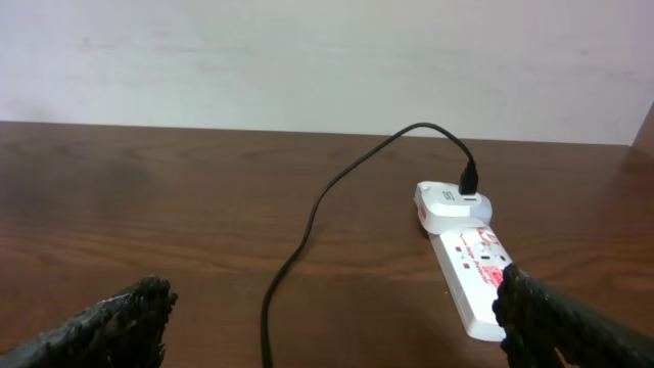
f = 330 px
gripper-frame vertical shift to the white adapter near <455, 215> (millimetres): down 95
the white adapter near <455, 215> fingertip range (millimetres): 268
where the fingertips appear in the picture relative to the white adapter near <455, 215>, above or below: below
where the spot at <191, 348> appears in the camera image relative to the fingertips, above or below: below
